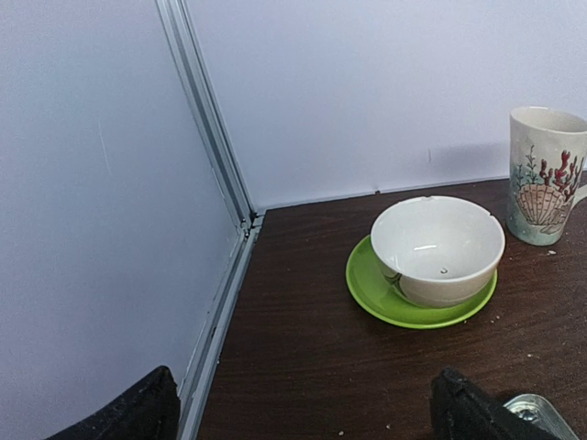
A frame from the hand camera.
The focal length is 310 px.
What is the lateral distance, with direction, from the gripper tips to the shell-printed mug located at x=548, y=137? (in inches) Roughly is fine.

right by 9 inches

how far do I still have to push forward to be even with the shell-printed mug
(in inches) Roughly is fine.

approx. 7 inches

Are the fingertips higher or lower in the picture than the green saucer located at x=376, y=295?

lower

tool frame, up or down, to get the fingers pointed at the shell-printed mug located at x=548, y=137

up

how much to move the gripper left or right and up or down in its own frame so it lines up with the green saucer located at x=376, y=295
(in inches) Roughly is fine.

right by 3 inches; down by 3 inches

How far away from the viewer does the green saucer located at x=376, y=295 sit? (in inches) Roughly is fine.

approx. 11 inches

